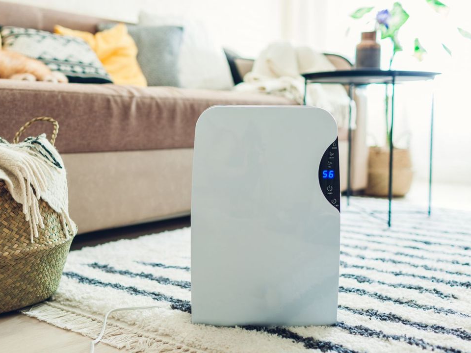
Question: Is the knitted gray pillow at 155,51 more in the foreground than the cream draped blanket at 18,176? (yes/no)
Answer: no

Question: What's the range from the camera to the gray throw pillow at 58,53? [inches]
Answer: 89.3 in

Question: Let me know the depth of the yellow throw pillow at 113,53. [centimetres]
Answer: 251.8 cm

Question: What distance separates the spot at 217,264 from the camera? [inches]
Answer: 55.3 in

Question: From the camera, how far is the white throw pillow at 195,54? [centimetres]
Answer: 272.4 cm

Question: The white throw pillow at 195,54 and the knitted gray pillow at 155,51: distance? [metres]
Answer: 0.202 m

